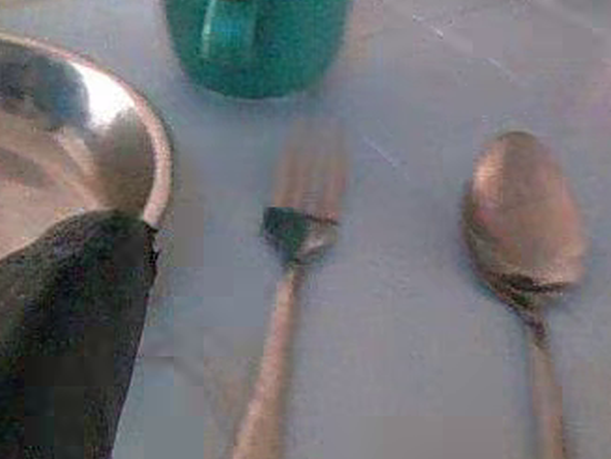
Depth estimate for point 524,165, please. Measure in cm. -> 25.3 cm
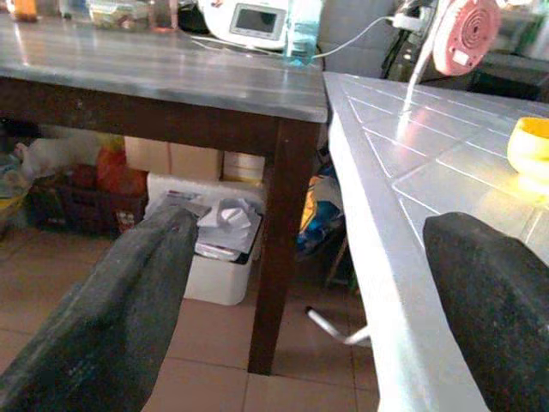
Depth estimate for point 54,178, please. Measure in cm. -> 118.5 cm
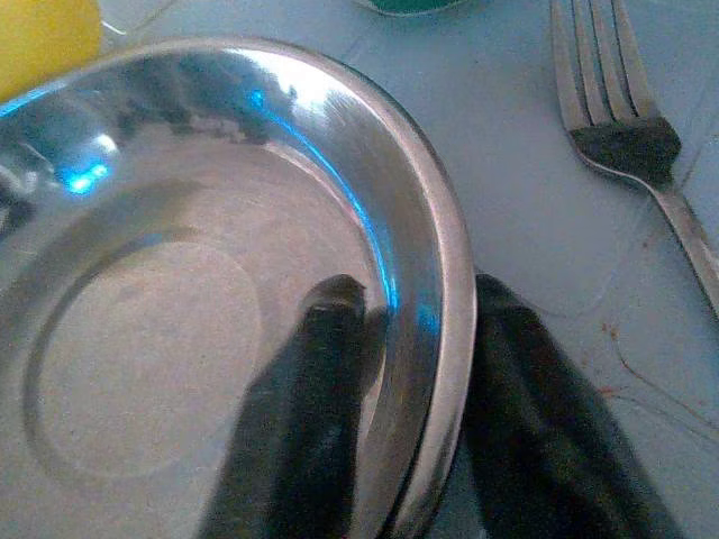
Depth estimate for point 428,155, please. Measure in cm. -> 9.0 cm
